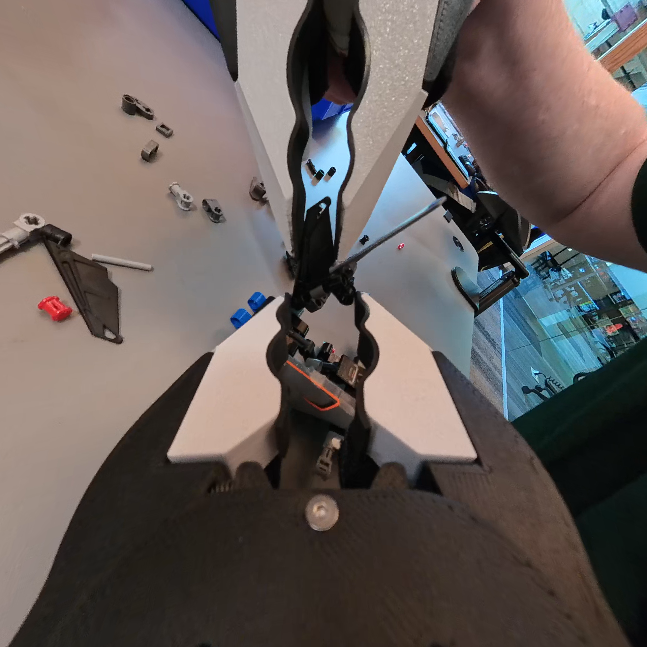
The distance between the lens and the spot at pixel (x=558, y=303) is 3.95 m.
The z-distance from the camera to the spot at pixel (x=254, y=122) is 0.10 m.
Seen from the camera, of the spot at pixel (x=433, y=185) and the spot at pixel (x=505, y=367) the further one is the spot at pixel (x=505, y=367).
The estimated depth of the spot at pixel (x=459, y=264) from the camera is 0.47 m.
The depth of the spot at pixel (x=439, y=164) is 1.39 m.
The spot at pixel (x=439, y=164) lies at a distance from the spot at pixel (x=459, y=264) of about 1.22 m.
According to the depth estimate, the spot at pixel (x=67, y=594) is 0.04 m from the camera.
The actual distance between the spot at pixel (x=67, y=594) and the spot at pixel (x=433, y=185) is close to 2.00 m.
